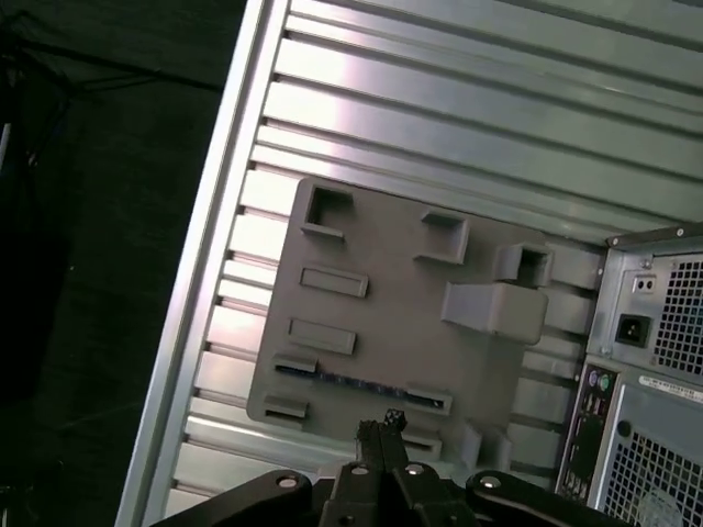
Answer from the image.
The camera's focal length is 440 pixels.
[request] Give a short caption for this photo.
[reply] Robot gripper over a grey fixture board
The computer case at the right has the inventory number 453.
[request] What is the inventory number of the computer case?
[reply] 453
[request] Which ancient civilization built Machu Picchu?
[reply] The Inca
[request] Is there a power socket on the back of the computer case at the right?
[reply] Yes, there is a black power socket on it.
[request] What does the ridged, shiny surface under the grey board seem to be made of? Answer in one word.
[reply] Metal
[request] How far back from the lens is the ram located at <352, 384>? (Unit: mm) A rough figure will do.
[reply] 356
